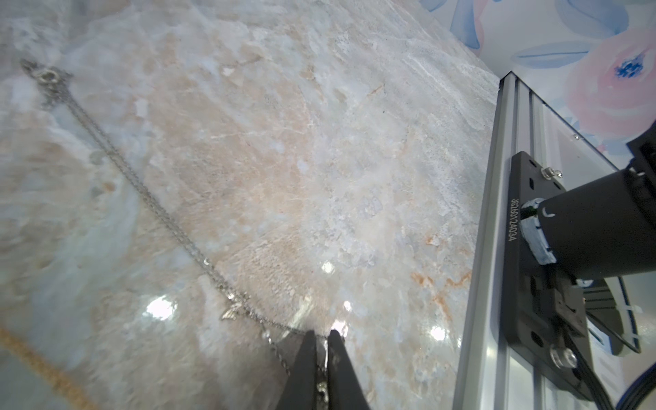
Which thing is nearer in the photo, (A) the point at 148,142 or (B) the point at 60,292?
(B) the point at 60,292

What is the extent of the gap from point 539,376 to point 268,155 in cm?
21.3

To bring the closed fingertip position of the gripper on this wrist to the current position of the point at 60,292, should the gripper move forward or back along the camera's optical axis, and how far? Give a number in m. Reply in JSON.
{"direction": "back", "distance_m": 0.018}

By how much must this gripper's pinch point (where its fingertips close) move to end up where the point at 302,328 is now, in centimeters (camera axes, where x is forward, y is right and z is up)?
(0.7, -1.0, 0.0)

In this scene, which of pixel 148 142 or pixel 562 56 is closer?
pixel 148 142

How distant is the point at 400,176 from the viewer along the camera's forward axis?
0.17 meters

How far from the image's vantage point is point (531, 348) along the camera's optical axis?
139mm

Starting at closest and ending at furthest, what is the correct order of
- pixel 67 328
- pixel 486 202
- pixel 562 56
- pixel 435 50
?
pixel 67 328 < pixel 486 202 < pixel 435 50 < pixel 562 56

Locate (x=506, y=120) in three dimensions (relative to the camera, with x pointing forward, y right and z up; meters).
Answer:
(0.281, 0.225, 0.102)

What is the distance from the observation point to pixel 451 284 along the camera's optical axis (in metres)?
0.15

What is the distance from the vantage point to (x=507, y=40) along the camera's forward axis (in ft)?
1.13

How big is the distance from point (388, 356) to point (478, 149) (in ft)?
0.69

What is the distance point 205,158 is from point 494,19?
451mm

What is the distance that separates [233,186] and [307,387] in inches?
3.42

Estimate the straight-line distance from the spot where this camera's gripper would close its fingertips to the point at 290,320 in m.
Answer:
0.02

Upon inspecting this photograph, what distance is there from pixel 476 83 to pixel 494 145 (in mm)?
98

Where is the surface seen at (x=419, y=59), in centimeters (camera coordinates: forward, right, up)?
(25.4, 10.7, 15.4)

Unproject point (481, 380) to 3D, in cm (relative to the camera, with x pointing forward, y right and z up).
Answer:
(12.9, 9.0, -9.1)

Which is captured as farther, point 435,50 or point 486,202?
point 435,50

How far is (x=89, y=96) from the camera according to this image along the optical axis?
10.5cm

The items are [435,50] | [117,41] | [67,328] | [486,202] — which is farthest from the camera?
[435,50]

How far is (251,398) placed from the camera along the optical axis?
86 mm

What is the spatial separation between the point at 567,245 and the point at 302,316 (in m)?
0.20

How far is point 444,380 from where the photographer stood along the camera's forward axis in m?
0.12

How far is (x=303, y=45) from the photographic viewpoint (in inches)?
7.15

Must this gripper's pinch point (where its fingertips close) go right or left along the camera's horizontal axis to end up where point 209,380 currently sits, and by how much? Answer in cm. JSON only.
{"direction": "left", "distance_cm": 4.2}

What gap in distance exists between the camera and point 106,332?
0.08 meters
